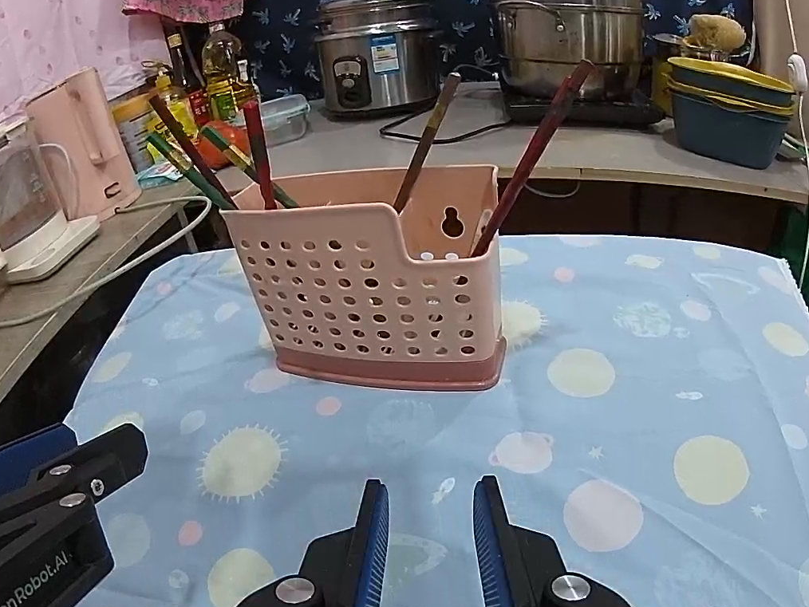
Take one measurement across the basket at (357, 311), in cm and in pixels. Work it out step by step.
True span ≈ 15.8 cm
Edge pixels: (359, 171), (369, 385)
Span in pixels = sqrt((369 - 359)^2 + (385 - 171)^2) = 214 px
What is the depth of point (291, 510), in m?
0.295
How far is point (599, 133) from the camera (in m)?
0.710
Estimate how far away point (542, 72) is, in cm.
69.9
